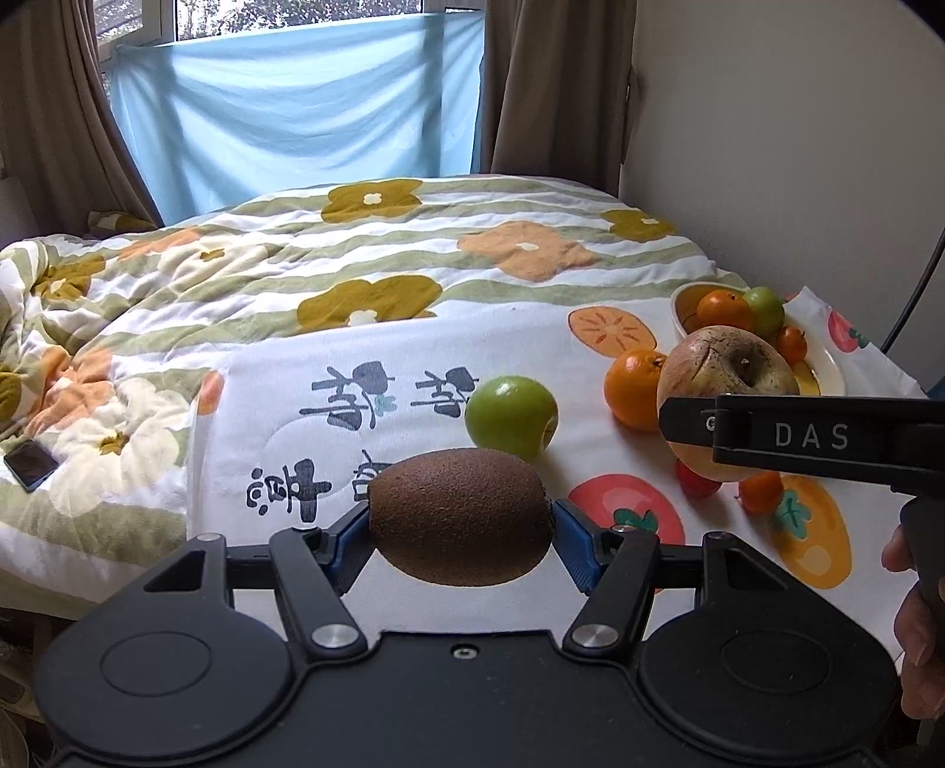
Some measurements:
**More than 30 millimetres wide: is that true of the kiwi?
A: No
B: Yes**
B

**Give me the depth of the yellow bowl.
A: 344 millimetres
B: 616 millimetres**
A

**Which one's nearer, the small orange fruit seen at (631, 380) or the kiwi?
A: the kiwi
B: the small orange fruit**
A

